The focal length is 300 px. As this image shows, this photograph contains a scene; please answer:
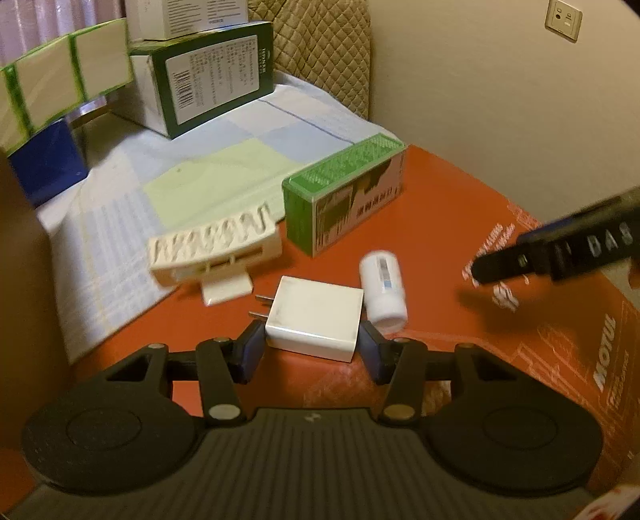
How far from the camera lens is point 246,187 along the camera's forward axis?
0.893 ft

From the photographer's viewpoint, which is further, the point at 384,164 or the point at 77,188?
the point at 77,188

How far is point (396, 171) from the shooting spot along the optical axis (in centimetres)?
24.2

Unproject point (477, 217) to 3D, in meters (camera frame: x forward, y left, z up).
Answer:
(0.263, -0.163, 0.037)

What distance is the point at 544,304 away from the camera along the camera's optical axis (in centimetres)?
19.5

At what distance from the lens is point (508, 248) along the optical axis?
5.40 inches

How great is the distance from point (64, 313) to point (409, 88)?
35.92 inches

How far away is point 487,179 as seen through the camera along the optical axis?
729 millimetres

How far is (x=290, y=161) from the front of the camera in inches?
11.92

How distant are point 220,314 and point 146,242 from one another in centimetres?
10.0

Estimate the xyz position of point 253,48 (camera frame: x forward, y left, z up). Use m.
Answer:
(0.355, 0.087, 0.301)

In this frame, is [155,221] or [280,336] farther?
[155,221]

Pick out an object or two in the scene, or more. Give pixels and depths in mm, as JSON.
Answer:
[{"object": "white USB wall charger", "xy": [315, 318], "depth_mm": 155}, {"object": "checked cloth", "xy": [223, 176], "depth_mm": 284}]

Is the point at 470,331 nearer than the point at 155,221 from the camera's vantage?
Yes

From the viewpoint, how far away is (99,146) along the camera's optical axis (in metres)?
0.339

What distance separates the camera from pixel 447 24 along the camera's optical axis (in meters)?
0.541

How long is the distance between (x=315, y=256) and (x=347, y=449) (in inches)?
7.07

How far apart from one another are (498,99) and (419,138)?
0.288 metres
